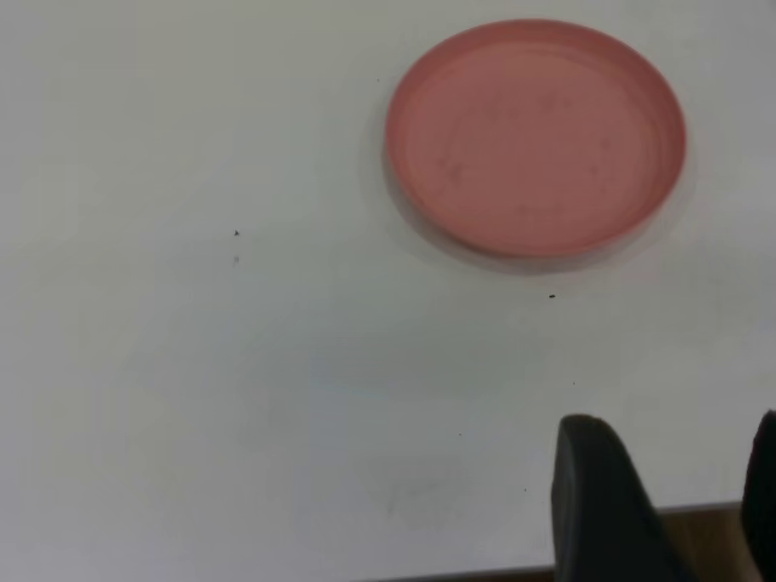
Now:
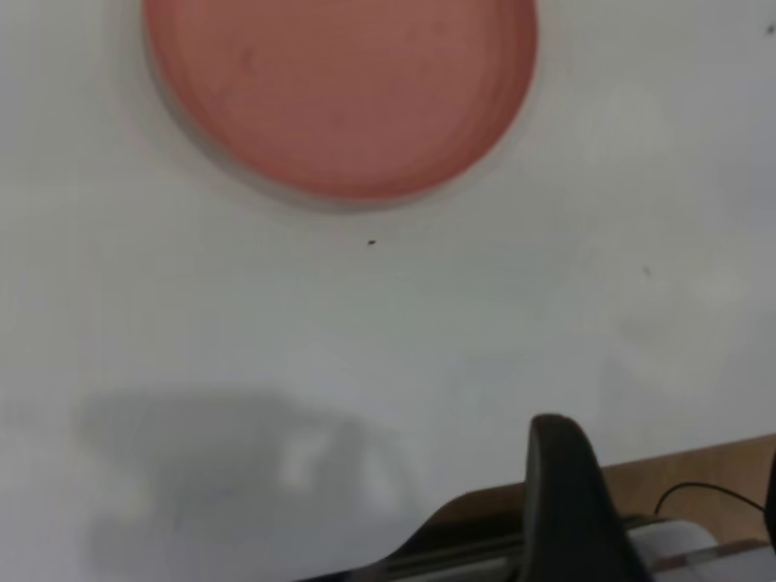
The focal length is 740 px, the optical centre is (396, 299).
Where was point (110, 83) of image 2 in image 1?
[337, 215]
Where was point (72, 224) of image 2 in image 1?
[309, 303]
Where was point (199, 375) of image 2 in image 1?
[396, 404]
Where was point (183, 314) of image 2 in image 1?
[384, 361]
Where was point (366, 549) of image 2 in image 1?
[537, 549]
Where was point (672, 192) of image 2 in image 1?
out of view
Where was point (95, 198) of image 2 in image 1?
[325, 286]
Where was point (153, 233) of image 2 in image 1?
[363, 307]
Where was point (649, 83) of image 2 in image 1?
[752, 186]
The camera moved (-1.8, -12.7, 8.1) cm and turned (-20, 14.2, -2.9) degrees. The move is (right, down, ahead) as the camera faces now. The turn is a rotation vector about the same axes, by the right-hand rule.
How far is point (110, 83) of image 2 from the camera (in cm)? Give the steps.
Match in image 1: (337, 215)
Lens distortion: small
Without the rotation = (337, 215) rotated by (20, -14.2, 2.9) degrees = (137, -93)
Shift in y = -93 - 83 = -176 px
Pixels from centre = -93 - 299 = -392 px
Depth = (focal length · move down - pixels from centre · move ahead) / shift = (740 · (-12.7) - (-392) · 8.1) / (-176) = (-9398 - (-3175.2)) / (-176) = -6222.8 / (-176) = 35.4 cm
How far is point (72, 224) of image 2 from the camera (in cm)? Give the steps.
Match in image 1: (309, 303)
Lens distortion: small
Without the rotation = (309, 303) rotated by (20, -14.2, 2.9) degrees = (106, 14)
Shift in y = 14 - 224 = -210 px
Pixels from centre = 14 - 299 = -285 px
Depth = (focal length · move down - pixels from centre · move ahead) / shift = (740 · (-12.7) - (-285) · 8.1) / (-210) = (-9398 - (-2308.5)) / (-210) = -7089.5 / (-210) = 33.8 cm
